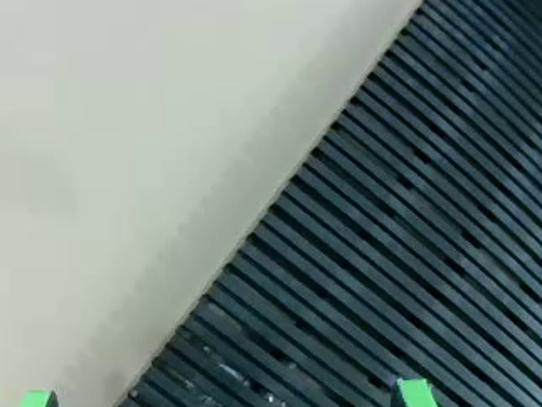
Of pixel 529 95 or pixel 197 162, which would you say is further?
pixel 529 95

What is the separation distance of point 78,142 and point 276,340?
12.3 cm

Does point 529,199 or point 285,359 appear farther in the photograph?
point 529,199

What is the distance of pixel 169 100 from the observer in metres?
0.275

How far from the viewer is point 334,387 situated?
246 millimetres

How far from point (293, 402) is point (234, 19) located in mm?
182

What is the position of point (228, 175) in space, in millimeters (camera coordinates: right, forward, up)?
(-19, 275, 13)

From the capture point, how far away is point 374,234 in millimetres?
265

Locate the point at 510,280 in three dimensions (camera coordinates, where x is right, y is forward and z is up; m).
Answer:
(0.117, 0.278, -0.036)

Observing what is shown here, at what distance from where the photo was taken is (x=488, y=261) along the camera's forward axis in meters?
0.277

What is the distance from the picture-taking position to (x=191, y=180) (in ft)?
0.886

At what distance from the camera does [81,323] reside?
246 mm

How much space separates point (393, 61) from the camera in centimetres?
28.2

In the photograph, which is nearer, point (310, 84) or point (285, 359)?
point (285, 359)

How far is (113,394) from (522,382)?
0.635 ft

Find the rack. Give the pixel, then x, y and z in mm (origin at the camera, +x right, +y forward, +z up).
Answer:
(435, 231), at (76, 276, -12)

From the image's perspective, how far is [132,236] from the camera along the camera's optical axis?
259mm

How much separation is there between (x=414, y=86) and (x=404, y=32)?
0.095 ft
